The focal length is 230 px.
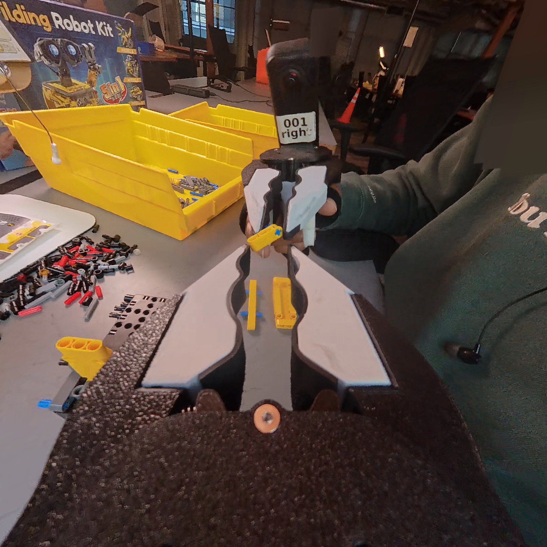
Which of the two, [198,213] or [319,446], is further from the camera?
[198,213]

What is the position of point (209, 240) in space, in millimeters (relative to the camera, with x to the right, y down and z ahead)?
(-96, -49, 343)

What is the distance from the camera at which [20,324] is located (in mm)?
212

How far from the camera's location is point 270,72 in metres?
0.20

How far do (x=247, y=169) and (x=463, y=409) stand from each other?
0.27m

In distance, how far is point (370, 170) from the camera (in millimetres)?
1113

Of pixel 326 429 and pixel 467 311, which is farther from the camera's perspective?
pixel 467 311

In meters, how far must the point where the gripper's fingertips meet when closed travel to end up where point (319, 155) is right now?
0.13

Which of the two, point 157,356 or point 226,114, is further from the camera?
point 226,114

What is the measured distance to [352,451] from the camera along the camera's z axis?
0.05 m

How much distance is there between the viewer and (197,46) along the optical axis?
14.727 ft

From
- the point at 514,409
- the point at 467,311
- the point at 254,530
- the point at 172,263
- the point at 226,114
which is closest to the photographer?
the point at 254,530

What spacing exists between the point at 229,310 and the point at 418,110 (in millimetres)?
1418

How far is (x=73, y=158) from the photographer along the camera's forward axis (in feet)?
0.99

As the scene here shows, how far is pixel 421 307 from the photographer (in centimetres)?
22.8

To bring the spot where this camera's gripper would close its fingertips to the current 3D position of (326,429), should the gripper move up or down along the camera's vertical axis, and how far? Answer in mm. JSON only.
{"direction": "down", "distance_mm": 49}

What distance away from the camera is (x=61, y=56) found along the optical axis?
39.6 cm

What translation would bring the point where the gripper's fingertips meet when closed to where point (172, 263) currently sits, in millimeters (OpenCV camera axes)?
(-131, 2, 144)

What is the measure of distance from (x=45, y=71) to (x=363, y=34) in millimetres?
6521

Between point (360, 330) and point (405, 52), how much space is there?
685.6 cm

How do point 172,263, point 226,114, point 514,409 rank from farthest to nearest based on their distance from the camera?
point 226,114 → point 172,263 → point 514,409

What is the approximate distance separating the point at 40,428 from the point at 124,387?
0.18 metres

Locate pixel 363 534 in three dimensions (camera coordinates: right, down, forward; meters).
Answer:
(0.015, 0.043, 0.038)

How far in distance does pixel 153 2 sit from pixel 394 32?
14.813 feet

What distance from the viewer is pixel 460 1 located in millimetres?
4129

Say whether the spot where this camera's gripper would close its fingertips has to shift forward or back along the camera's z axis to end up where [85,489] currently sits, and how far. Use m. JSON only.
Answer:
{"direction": "back", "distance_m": 0.110}

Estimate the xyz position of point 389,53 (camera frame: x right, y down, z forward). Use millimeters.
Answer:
(2300, -4337, 4535)
